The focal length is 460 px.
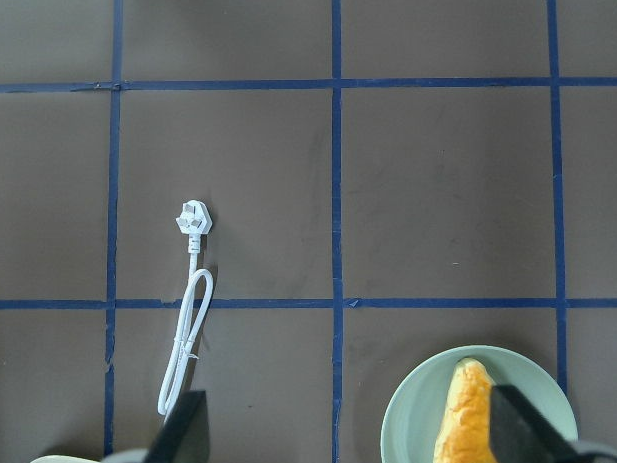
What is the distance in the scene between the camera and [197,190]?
507 millimetres

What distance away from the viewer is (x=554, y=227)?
49.7cm

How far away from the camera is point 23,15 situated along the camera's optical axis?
1.709ft

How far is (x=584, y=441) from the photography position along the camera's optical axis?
1.593ft

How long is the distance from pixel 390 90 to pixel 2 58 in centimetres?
43.5

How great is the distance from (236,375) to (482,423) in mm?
251

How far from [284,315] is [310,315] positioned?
0.03 metres

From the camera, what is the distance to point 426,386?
483 mm

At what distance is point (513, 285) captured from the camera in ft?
1.62

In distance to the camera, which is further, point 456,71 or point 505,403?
point 456,71

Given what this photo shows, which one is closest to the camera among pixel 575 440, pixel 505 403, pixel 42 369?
pixel 505 403

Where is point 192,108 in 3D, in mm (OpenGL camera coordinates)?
(-128, 135, -511)

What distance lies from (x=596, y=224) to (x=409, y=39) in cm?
28.4

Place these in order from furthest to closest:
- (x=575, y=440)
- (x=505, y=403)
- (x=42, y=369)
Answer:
(x=42, y=369) → (x=575, y=440) → (x=505, y=403)

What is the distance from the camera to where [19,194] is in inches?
20.14

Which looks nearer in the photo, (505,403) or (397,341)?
(505,403)

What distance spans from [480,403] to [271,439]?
0.22m

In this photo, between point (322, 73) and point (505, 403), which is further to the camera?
point (322, 73)

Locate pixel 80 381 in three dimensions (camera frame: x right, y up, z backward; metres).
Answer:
(-0.246, -0.162, -0.500)

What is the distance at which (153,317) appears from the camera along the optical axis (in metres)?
0.50

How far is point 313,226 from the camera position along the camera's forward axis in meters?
0.50

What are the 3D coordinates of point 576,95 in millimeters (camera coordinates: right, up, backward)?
(292, 148, -502)

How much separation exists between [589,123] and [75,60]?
1.868ft
